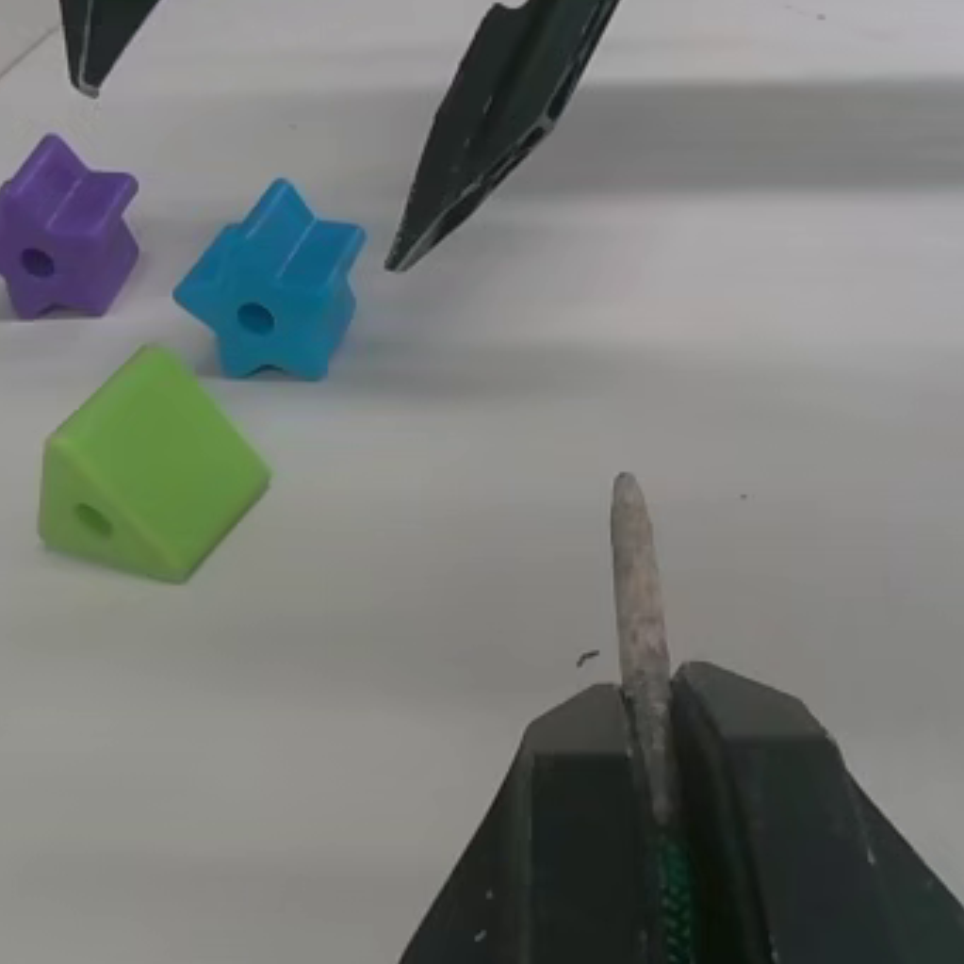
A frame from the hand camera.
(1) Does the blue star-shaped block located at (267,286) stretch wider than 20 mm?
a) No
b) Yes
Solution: b)
